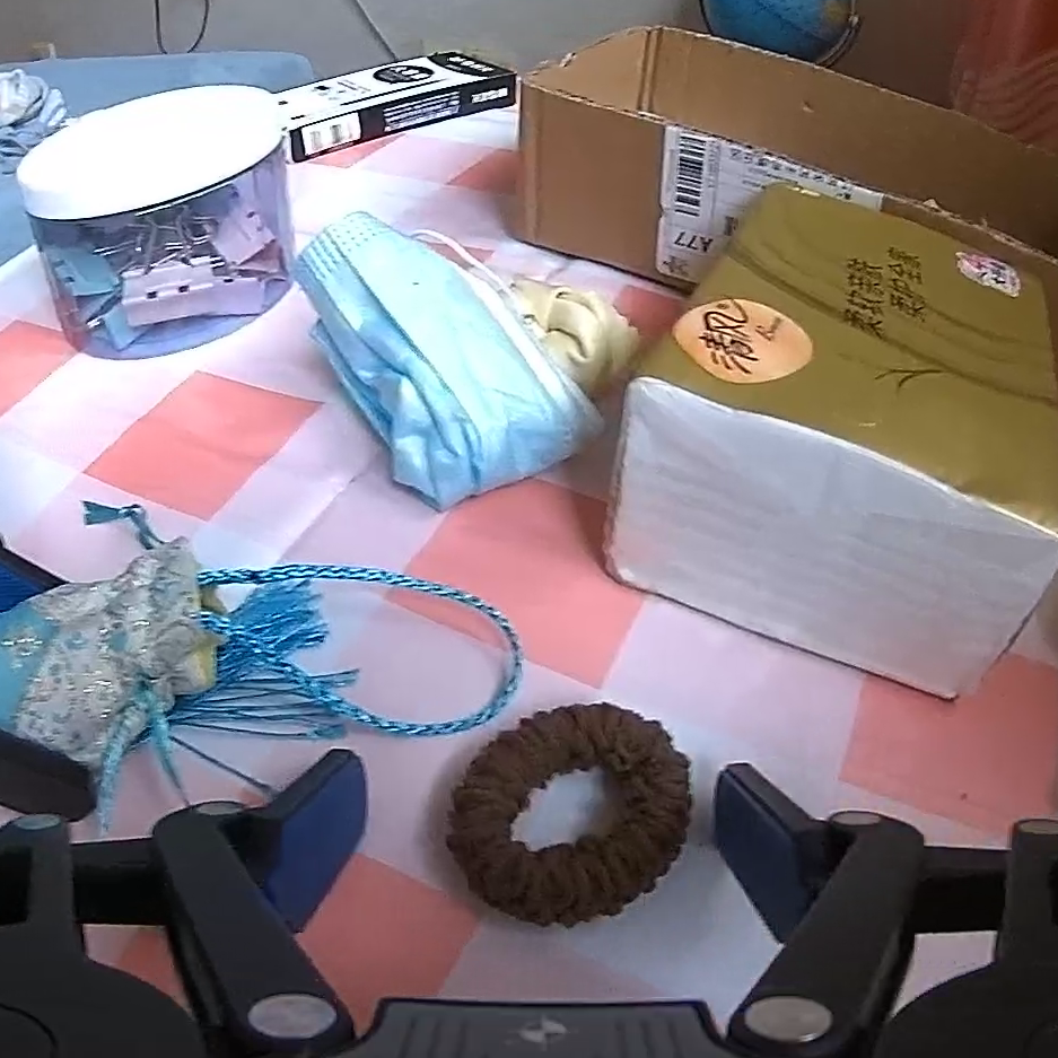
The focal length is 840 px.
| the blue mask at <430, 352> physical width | 0.050 meters. |
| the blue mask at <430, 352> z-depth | 0.202 meters. |
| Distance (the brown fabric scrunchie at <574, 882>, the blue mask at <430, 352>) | 0.129 meters. |
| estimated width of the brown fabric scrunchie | 0.047 meters. |
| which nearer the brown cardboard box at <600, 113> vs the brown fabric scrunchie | The brown fabric scrunchie. |
